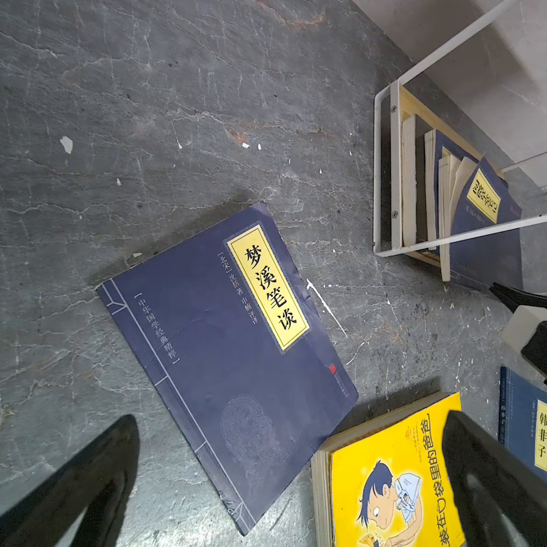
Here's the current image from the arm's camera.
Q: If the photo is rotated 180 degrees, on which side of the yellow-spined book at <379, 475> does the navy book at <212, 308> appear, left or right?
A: Right
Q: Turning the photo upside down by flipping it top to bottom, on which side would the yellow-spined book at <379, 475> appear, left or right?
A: Right
